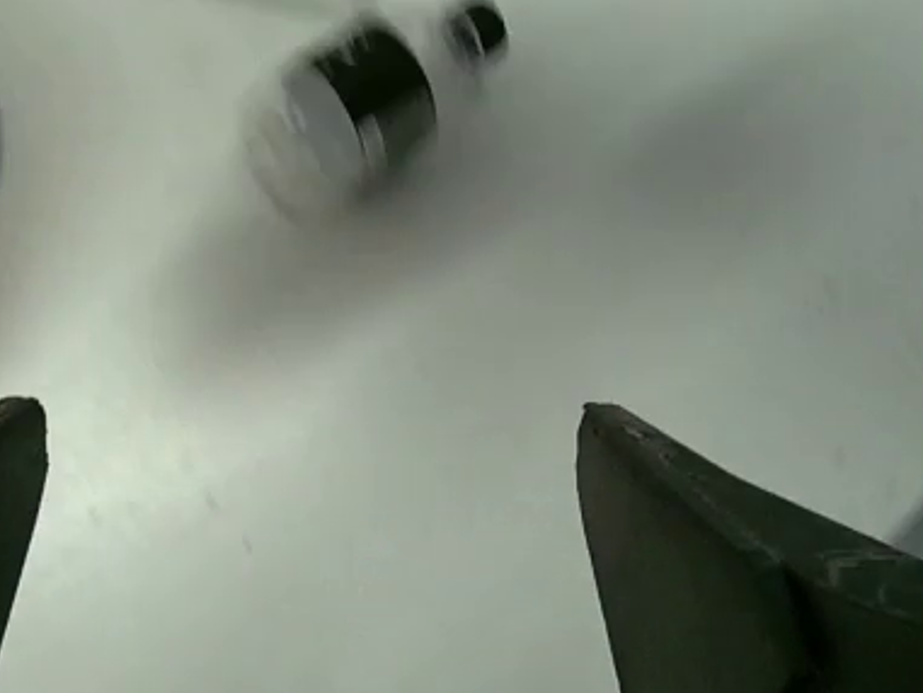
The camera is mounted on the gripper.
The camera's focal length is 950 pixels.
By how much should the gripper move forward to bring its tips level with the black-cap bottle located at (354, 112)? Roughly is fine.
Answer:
0.25m
